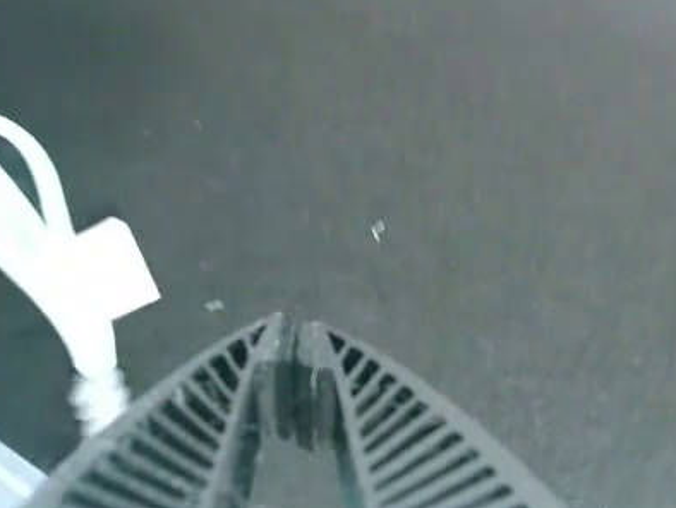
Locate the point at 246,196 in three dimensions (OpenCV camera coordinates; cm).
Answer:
(-3.4, -2.1, 28.4)

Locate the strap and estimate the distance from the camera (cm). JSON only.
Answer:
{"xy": [12, 213], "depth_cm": 27.0}

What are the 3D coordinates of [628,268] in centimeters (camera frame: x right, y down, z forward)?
(11.5, 0.6, 30.5)

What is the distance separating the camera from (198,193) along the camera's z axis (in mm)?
281

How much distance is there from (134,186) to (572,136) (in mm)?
173

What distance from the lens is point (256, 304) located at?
27.8 centimetres

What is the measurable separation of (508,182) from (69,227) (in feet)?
0.54

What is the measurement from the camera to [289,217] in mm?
285

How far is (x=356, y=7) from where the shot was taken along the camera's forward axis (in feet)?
1.01

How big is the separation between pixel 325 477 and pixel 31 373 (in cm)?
10.5

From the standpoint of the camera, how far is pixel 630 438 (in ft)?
0.96

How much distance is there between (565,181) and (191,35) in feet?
0.52

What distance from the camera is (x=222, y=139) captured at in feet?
0.94

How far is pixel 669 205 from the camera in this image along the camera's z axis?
31.3cm

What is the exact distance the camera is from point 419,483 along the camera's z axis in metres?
0.10
